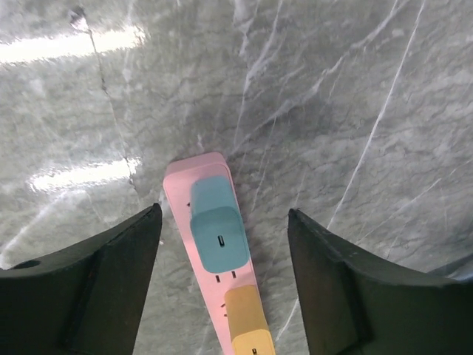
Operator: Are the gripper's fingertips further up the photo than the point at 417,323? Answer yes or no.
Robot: yes
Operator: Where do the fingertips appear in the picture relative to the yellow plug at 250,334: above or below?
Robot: above
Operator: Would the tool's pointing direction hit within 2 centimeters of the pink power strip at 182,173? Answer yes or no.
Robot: no
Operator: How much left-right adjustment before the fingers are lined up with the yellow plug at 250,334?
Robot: right by 1.6 centimeters
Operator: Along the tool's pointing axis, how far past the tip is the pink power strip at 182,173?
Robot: approximately 3.9 centimeters
